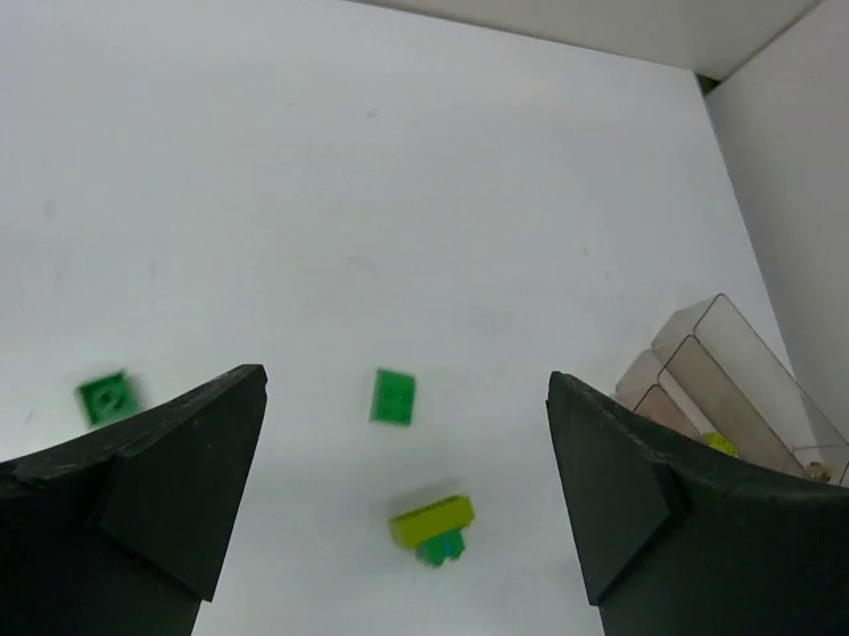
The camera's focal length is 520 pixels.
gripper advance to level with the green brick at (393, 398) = 15 centimeters
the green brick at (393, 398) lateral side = left
